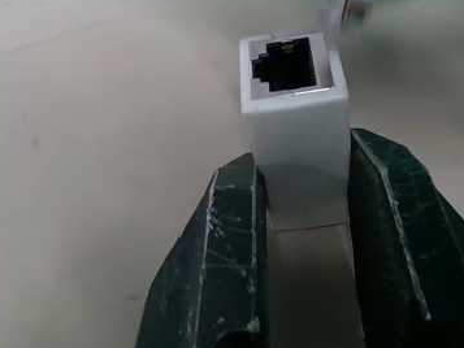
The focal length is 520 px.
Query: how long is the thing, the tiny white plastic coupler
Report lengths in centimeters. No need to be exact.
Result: 4 cm
